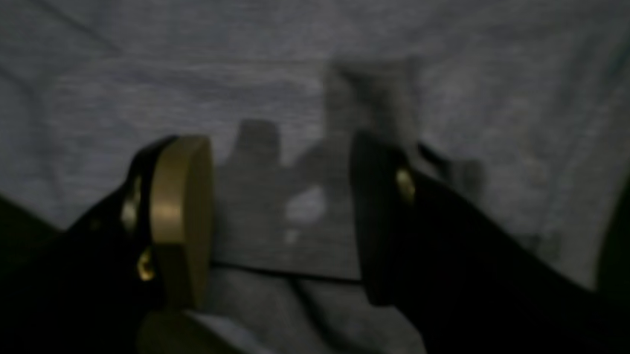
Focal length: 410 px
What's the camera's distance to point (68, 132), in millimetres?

160

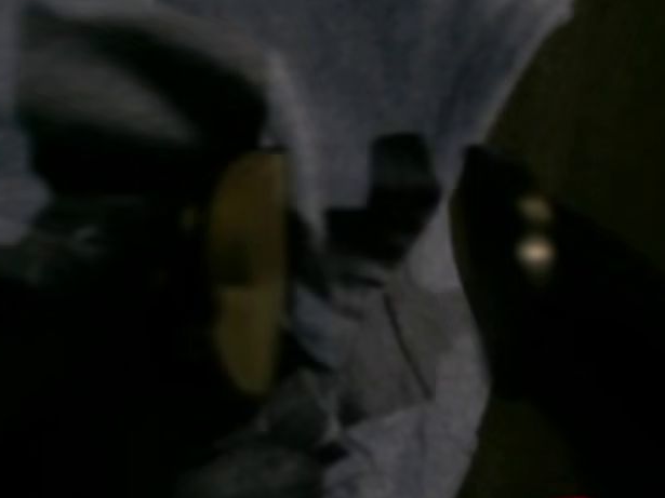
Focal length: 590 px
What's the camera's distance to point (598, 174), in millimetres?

210

